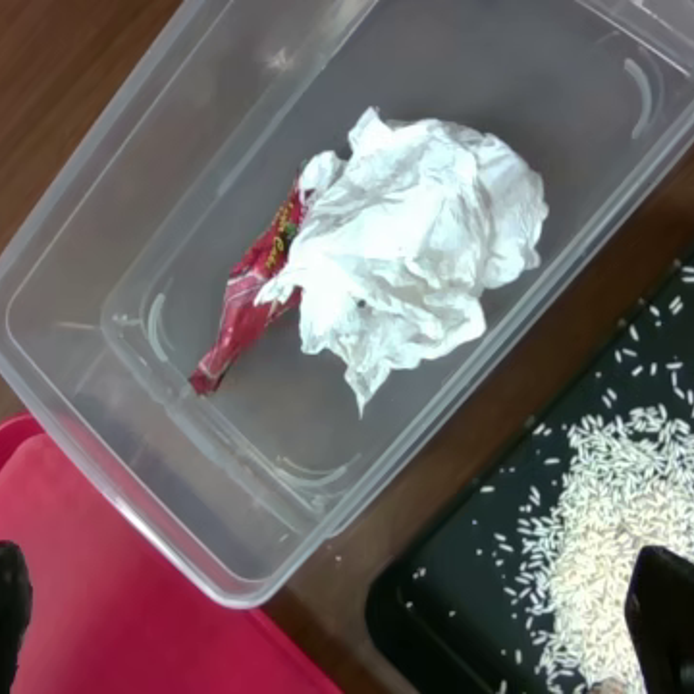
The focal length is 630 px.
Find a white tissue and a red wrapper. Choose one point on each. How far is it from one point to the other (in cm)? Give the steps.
White tissue: at (417, 238), depth ~ 29.3 cm
Red wrapper: at (249, 317), depth ~ 32.9 cm
Gap across the image ~ 9.0 cm
Depth gap = 32.9 - 29.3 = 3.6 cm
Straight-line distance = sqrt(gap across the image**2 + depth gap**2) = sqrt(9.0**2 + 3.6**2) = 9.7 cm
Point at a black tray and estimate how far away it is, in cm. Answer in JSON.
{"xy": [446, 629], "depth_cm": 31.3}
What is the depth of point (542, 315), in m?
0.31
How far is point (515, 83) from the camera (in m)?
0.32
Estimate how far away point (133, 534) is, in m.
0.36
